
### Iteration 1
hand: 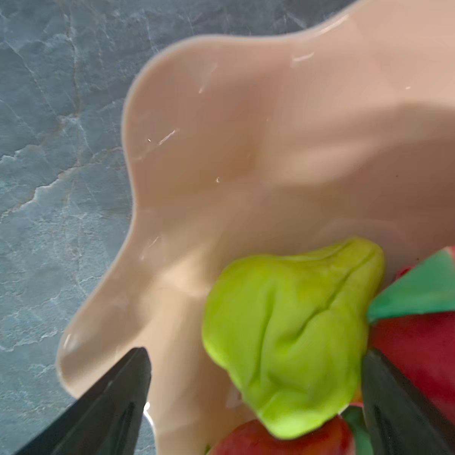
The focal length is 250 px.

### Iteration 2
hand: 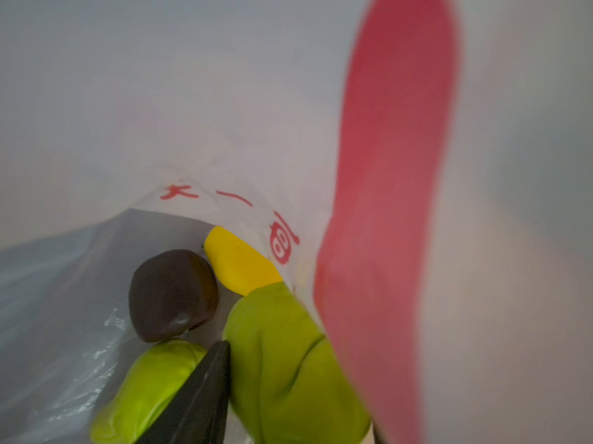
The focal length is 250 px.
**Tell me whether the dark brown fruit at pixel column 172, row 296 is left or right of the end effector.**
left


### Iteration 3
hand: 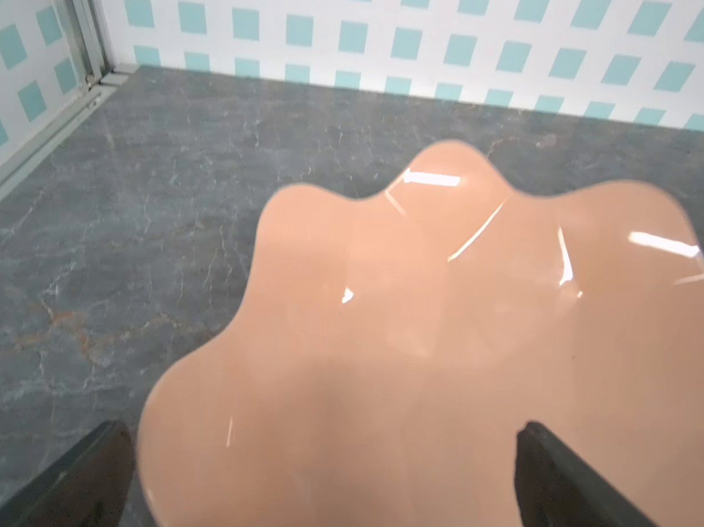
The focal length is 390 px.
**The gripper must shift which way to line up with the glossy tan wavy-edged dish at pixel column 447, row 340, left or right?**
right

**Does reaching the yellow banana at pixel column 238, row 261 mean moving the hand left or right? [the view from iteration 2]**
left

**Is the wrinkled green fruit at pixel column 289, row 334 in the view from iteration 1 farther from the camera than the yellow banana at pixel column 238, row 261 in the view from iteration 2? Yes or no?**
no

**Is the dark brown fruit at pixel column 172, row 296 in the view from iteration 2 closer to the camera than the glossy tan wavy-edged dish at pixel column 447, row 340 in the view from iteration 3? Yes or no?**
yes

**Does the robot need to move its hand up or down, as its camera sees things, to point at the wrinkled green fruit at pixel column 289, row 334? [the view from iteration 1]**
up

